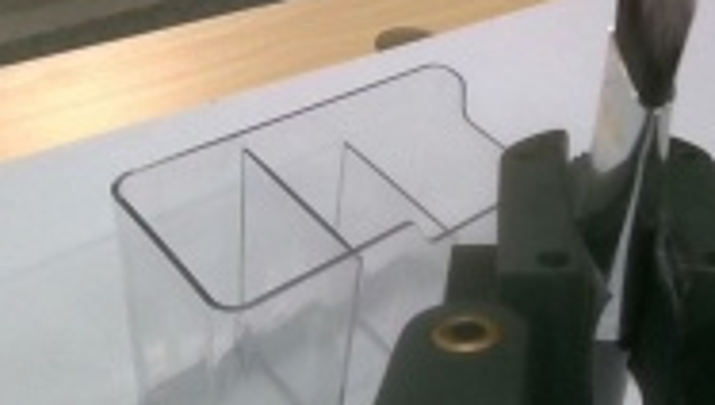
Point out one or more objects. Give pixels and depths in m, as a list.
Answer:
- makeup brush [640,101]: 0.075 m

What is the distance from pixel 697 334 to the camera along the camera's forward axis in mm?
73

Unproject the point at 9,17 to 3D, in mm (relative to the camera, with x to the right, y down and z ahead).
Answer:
(-641, -354, 1697)

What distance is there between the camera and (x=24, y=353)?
325 mm

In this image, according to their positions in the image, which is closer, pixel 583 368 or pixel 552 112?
pixel 583 368

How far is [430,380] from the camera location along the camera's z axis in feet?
0.217

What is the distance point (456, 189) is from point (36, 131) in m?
0.234

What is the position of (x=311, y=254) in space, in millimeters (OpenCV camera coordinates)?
(-12, 15, 258)

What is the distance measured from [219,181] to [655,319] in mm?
201

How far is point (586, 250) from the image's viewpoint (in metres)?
0.082

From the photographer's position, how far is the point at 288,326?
0.233m

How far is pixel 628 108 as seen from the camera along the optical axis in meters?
0.077

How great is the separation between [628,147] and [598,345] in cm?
2.2

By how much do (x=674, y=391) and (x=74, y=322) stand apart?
0.292 meters

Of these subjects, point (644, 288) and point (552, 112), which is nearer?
point (644, 288)

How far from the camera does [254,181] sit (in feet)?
0.881

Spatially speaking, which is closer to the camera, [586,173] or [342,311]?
[586,173]

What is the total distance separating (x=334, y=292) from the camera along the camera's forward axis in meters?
0.238
